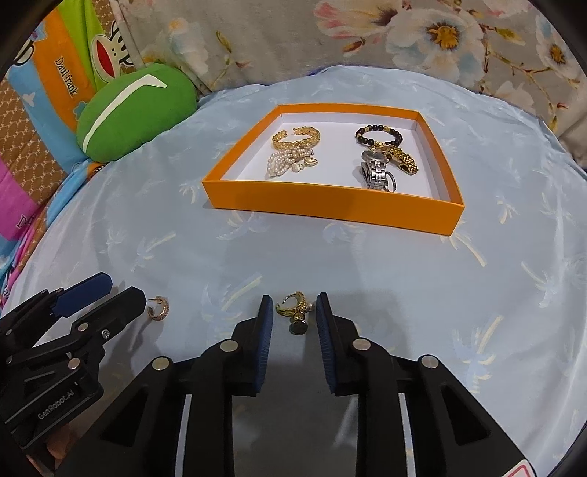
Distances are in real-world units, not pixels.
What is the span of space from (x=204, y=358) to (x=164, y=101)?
0.598 meters

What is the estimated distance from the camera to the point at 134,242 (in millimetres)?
191

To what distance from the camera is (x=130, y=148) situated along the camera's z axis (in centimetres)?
40.5

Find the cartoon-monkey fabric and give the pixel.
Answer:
(66, 73)

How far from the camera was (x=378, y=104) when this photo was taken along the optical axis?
12.08 inches

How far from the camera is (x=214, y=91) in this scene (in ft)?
1.574

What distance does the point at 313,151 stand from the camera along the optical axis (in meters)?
0.246

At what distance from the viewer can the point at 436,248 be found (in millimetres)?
142

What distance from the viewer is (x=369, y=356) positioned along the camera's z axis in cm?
6.9

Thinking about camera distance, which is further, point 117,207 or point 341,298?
point 117,207

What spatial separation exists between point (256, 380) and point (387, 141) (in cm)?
26.2

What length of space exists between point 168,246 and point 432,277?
8.21 inches

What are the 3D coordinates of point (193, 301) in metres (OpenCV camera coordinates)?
(-0.069, 0.037, 0.141)

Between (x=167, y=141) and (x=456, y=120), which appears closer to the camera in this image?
(x=456, y=120)

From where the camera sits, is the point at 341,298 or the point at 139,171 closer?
the point at 341,298

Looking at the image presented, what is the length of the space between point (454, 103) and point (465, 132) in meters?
0.085

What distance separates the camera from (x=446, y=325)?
0.351 feet

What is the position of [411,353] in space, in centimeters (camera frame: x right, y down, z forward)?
(6.3, 5.8, 10.2)
